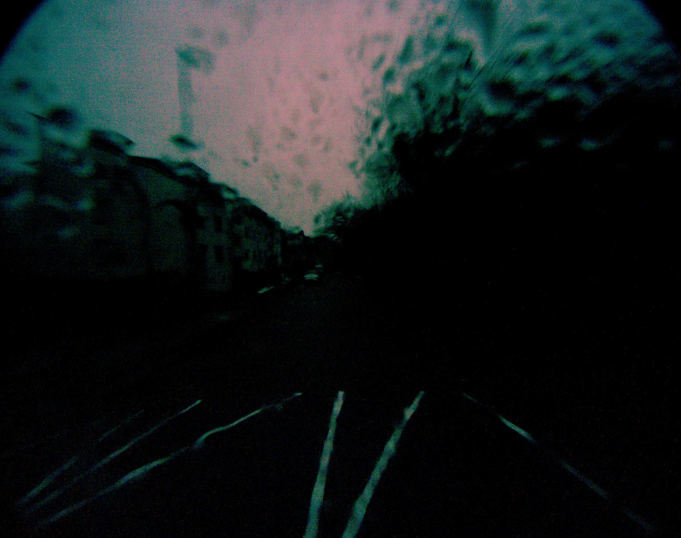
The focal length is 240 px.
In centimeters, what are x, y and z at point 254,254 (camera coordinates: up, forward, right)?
(217, 3123, -1146)

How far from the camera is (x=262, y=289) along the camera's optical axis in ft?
56.0

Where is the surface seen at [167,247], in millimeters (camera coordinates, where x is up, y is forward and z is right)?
(1729, 17352, -12625)

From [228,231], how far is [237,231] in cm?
266

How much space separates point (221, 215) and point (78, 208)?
8.97 m

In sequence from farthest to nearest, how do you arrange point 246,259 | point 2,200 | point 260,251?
point 260,251, point 246,259, point 2,200

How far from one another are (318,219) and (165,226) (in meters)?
59.0

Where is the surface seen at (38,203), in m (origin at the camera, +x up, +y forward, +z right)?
(4.39, 15.38, -19.54)

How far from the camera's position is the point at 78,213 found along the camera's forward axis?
15.5 meters

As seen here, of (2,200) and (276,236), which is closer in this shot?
(2,200)

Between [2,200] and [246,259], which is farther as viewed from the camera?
[246,259]

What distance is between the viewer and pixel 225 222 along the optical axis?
2300 centimetres

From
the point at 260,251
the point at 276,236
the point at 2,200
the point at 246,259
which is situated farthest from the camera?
the point at 276,236

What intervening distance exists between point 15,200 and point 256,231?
1947 cm

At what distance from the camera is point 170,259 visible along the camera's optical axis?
17.4 m

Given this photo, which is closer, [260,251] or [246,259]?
[246,259]

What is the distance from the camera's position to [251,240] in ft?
99.6

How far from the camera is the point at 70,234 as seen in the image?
51.1 ft

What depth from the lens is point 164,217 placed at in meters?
17.2

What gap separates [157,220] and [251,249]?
13252 millimetres

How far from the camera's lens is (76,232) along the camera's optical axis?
614 inches

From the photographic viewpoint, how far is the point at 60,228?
612 inches

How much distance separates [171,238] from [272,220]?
25.0 meters
